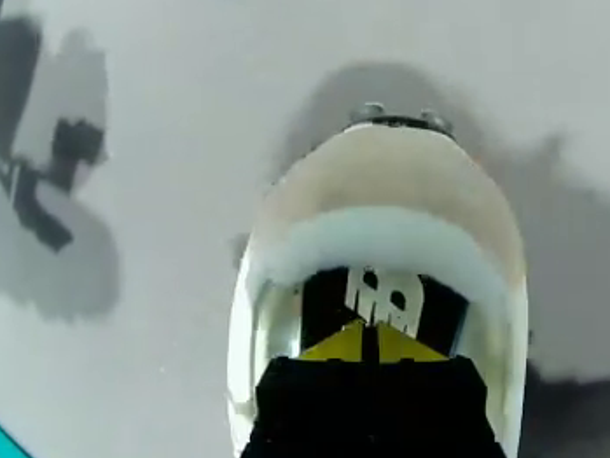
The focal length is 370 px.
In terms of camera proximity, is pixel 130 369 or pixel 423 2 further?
pixel 130 369

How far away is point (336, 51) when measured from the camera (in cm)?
16.2

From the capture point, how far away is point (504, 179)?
15.2 centimetres

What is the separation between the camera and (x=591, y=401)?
0.496 feet

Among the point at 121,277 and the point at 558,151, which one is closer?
the point at 558,151

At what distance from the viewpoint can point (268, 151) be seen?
17.4 cm

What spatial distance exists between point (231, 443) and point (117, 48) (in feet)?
0.80

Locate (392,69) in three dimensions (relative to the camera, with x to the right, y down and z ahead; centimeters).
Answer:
(3.9, -7.5, 15.8)

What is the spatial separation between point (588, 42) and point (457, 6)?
0.251 ft

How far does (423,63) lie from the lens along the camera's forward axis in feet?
0.51

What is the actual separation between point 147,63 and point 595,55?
0.25 meters

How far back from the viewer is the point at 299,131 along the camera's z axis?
17.0 centimetres

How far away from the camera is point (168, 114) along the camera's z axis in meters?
0.18

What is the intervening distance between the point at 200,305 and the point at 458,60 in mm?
180

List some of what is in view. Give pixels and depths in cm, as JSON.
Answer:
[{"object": "dark insole", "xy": [374, 292], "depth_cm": 11.8}]

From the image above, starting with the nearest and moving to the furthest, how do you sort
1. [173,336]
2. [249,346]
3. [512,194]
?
[249,346], [512,194], [173,336]

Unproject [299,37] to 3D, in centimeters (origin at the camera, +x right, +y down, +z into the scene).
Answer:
(-0.6, -9.3, 16.5)

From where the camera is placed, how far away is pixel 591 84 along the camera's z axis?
0.14 meters
